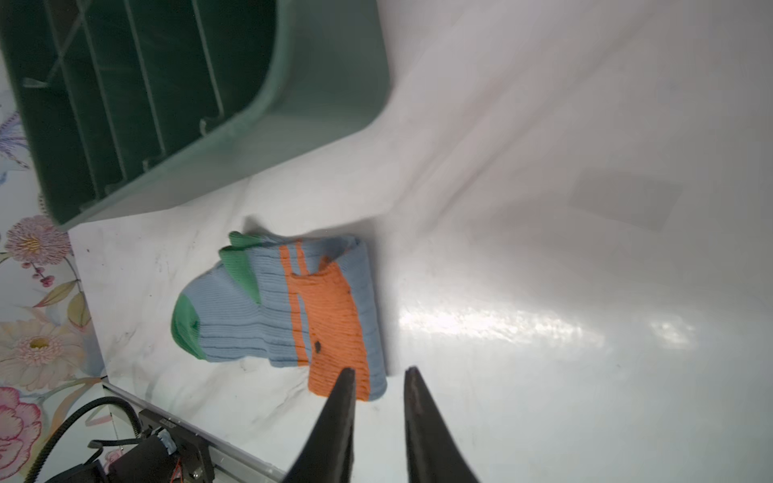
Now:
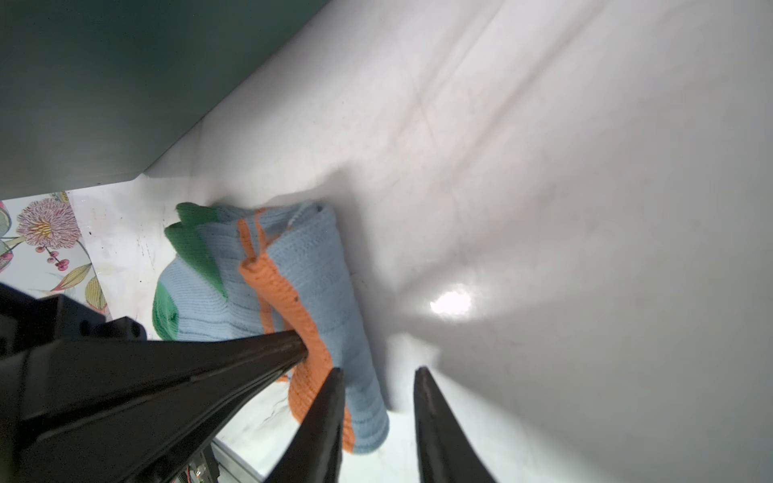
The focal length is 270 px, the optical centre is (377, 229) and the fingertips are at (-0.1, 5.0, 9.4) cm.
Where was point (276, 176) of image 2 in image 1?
[313, 217]
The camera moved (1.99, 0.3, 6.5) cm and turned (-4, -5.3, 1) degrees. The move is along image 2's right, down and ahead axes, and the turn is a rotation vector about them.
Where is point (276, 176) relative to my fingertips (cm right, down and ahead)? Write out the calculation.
In image 1: (313, 217)
Lens distortion: small
With the camera's turn undone = (313, 217) rotated by (4, 5.3, -1) degrees = (338, 199)
Disparity in x = 338 - 276 = 62 px
Pixels from centre = 338 - 377 = -39 px
Depth = (focal length · move right - pixels from centre · move ahead) / disparity = (270 · 1.99 - (-39) · 6.5) / 62 = (537.3 - (-253.5)) / 62 = 790.8 / 62 = 12.8 cm
Right of the camera = (x - centre x) · depth / focal length = (276 - 377) · 12.8 / 270 = -4.8 cm
Down from the camera = (y - centre y) · depth / focal length = (176 - 229) · 12.8 / 270 = -2.5 cm
Offset = (right, down, depth) - fingertips = (-4.8, -2.5, 12.8) - (-0.1, 5.0, 9.4) = (-4.7, -7.5, 3.4) cm
Would closing now pinch that exact spot? no
